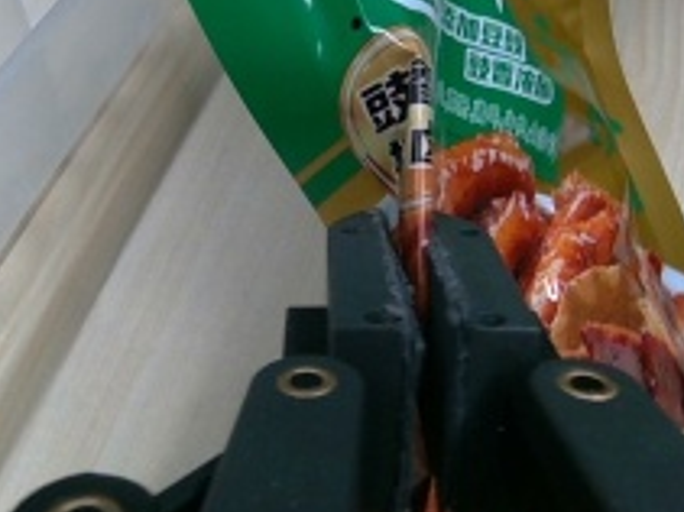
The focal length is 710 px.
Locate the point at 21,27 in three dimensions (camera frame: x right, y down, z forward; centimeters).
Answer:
(-8.4, -6.0, 18.0)

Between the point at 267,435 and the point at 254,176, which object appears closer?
the point at 267,435

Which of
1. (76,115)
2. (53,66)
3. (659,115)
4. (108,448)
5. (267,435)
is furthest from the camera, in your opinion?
(659,115)

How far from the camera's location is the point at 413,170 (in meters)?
0.099

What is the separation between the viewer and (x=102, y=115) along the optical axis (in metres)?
0.226

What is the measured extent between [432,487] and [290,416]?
0.094ft

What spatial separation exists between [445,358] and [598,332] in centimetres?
5.4

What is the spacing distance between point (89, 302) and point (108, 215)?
29 millimetres

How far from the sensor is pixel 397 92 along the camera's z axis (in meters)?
0.109

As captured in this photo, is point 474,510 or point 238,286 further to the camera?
point 238,286

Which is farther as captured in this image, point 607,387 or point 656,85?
point 656,85

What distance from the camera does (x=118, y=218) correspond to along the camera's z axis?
0.203 meters

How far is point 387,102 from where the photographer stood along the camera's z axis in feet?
0.361

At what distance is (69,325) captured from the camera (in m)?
0.184

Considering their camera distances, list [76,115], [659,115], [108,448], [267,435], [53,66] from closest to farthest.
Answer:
[267,435] → [108,448] → [53,66] → [76,115] → [659,115]

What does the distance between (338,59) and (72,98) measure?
5.00 inches

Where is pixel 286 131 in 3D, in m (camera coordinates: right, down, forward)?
(-0.009, -0.021, 0.118)

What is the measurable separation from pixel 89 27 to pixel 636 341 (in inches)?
6.62

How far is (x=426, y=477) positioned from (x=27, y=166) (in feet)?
0.505

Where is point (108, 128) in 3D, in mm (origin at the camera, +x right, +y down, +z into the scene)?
(-75, -41, 223)

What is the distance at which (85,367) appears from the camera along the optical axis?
178 mm

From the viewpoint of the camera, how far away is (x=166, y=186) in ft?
0.690

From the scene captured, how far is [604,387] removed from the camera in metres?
0.070
